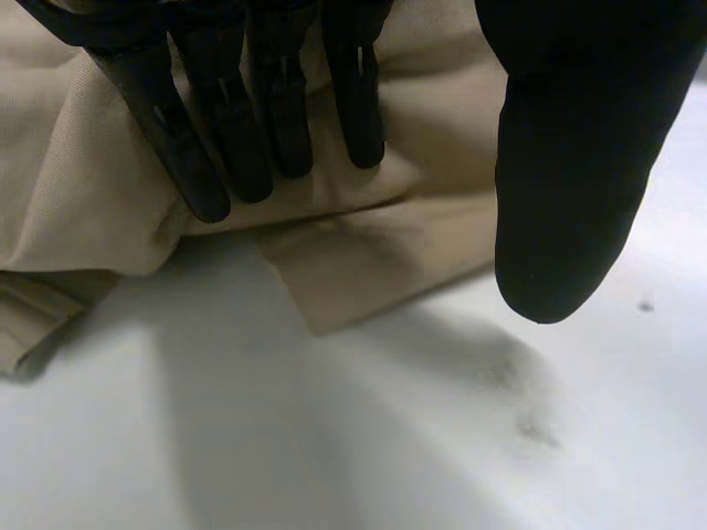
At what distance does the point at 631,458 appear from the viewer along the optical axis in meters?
0.18

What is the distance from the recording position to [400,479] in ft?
0.60

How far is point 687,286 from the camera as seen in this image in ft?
0.69

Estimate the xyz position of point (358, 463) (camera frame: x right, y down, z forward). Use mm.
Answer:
(2, 84, 186)

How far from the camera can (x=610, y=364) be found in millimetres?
198

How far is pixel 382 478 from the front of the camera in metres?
0.18

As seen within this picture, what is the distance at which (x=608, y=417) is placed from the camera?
187 millimetres

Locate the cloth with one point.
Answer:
(365, 237)

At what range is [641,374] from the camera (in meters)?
0.19

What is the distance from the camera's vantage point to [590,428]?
0.19 m

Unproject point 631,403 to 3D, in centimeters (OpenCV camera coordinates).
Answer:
(12.2, 6.0, 18.9)
